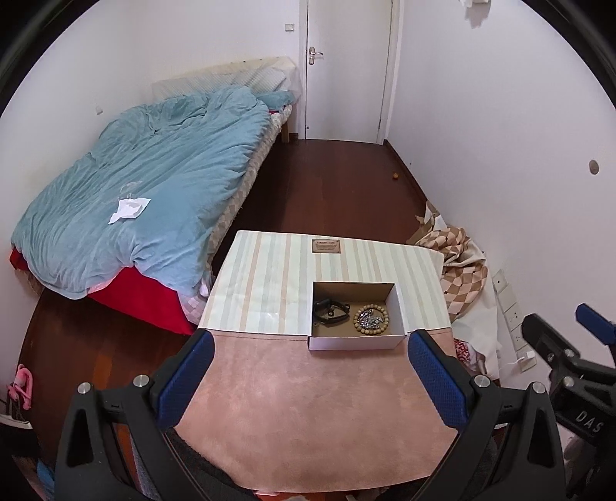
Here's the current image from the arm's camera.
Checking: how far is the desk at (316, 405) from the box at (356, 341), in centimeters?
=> Approximately 14.0 cm.
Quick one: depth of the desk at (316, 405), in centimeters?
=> 37.1 cm or so.
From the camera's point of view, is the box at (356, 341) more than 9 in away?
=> yes
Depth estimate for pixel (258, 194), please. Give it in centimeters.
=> The depth is 157.6 cm.
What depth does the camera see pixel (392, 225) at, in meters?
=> 1.401 m or so.
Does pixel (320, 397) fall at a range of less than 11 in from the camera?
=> no
